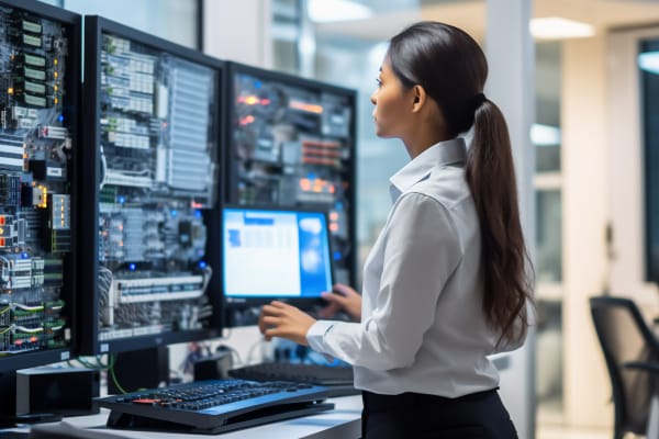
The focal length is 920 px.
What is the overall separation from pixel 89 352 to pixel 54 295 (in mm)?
150

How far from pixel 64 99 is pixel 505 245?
1026 mm

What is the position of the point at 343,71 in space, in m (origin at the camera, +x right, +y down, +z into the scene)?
(0.07, -0.74, 4.60)

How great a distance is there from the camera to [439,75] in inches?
68.8

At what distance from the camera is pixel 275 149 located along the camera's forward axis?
291 cm

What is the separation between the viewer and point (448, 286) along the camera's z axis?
1.67 metres

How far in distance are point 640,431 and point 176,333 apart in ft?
7.36

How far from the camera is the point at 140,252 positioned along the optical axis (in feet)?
7.44

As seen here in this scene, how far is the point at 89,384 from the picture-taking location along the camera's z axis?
80.1 inches

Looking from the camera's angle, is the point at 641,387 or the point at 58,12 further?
the point at 641,387

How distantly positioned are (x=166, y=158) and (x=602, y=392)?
4.62 metres

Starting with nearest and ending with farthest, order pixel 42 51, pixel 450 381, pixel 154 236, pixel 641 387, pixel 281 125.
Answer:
1. pixel 450 381
2. pixel 42 51
3. pixel 154 236
4. pixel 281 125
5. pixel 641 387

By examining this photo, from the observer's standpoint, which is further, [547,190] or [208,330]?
[547,190]

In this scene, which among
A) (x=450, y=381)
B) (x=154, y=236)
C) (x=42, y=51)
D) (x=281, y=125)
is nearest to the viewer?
(x=450, y=381)

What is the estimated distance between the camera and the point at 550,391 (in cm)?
632

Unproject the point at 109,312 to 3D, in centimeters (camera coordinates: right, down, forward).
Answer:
(-51, 22, 213)

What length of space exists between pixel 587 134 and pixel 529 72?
2.89 m

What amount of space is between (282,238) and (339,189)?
602mm

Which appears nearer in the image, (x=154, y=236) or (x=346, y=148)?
(x=154, y=236)

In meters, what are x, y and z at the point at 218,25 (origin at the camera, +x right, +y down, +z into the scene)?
(-0.42, -0.73, 3.43)

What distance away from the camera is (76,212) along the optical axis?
2031 mm

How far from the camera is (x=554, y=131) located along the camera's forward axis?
642 cm

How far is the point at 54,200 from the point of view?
77.7 inches
